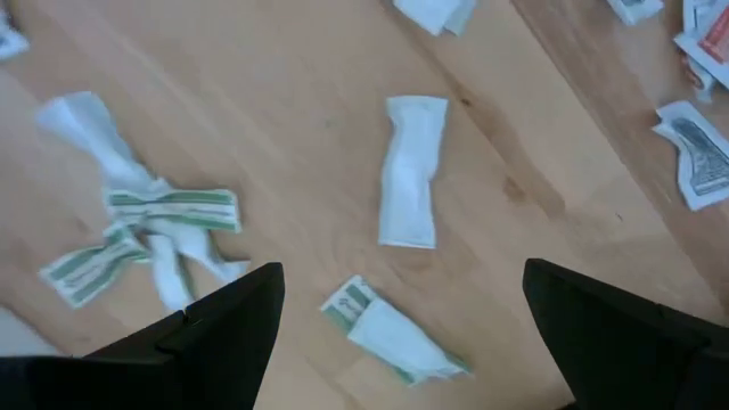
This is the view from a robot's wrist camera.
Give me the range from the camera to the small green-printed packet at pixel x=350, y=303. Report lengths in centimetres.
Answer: 24 cm.
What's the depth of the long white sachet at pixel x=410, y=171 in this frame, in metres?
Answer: 0.21 m.
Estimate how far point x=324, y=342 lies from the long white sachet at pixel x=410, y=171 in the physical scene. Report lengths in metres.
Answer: 0.14 m.
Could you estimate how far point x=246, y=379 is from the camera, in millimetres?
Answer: 82 mm.
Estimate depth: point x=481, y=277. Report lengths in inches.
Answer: 9 in.
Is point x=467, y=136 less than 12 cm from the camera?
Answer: No.
